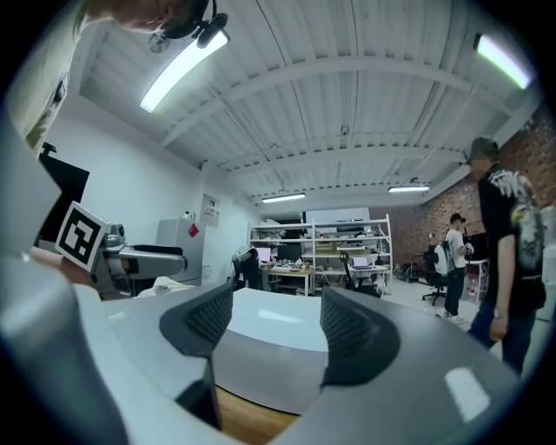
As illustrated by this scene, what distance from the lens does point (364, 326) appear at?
4.7cm

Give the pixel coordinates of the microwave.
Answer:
(269, 343)

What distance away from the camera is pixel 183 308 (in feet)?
0.156

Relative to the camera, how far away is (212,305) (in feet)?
0.220

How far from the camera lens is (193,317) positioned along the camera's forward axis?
0.165 feet

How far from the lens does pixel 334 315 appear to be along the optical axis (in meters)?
0.072

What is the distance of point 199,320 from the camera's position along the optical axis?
5.4 cm
